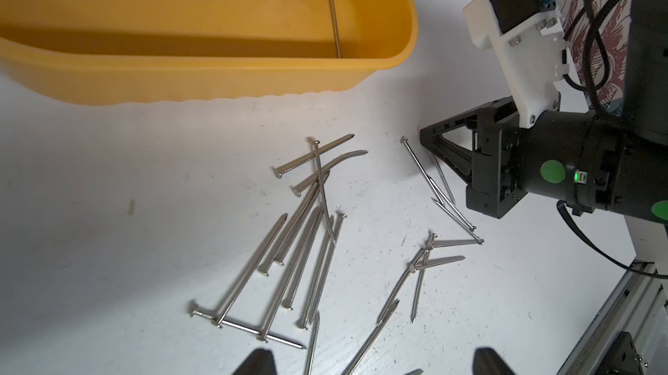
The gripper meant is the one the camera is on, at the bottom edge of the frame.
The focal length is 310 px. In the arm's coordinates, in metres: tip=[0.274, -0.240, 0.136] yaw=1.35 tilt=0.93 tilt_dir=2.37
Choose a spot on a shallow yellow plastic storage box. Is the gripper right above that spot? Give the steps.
Shallow yellow plastic storage box: at (113, 8)
Going straight down, the gripper lands at: (264, 321)
Gap right in the image ≈ -0.101 m
Gap up in the image ≈ 0.164 m
Image right, in the arm's axes = (cos(yaw), sin(yaw)) = (cos(1.35), sin(1.35)) = (0.219, 0.976)
Image up, in the arm's axes = (-sin(yaw), cos(yaw)) = (-0.976, 0.219)
Move = gap right · image right + gap up · image up = -0.101 · (0.219, 0.976) + 0.164 · (-0.976, 0.219) = (-0.182, -0.063) m
New position = tip + move = (0.274, -0.240) + (-0.182, -0.063) = (0.092, -0.303) m
Length of the move = √((-0.182)² + (-0.063)²) = 0.193 m
Lined up (within 0.02 m)? 0.193 ≥ 0.02, so no
